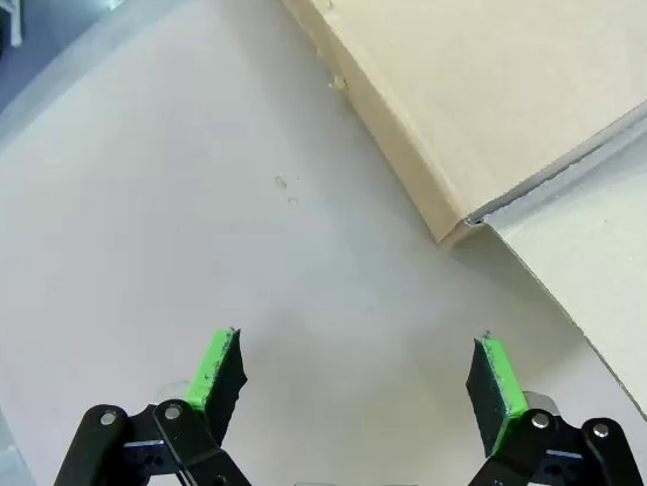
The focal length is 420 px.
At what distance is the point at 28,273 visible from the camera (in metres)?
0.249

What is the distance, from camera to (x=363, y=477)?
230mm

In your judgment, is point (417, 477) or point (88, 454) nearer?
point (88, 454)

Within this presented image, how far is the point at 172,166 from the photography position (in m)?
0.254

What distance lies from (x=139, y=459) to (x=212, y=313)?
0.517ft

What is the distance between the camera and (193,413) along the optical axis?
0.095m

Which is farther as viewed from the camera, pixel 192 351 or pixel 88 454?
pixel 192 351

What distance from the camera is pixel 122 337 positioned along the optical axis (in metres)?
0.240

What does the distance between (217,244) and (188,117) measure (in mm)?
87

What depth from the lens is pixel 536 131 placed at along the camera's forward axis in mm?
139

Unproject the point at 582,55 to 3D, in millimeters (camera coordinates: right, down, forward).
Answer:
(106, -76, 139)

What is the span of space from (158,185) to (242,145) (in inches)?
2.34

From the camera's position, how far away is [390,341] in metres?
0.236

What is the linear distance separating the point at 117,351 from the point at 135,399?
0.033 m

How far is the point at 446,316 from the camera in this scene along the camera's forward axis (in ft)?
0.782

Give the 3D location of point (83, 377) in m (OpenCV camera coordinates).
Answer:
(-0.157, 0.088, 0.238)
